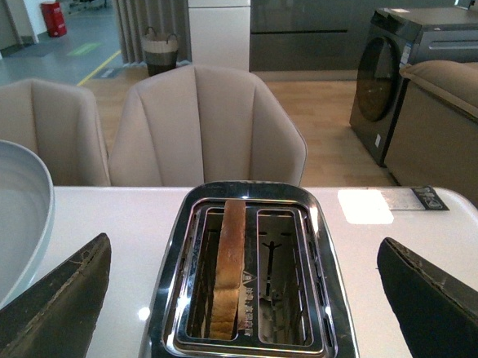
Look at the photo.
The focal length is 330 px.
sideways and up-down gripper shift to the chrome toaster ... right: 7.4 cm and down: 14.2 cm
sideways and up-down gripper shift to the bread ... left: 0.0 cm and down: 11.0 cm
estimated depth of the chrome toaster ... 23.9 cm
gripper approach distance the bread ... 9.6 cm
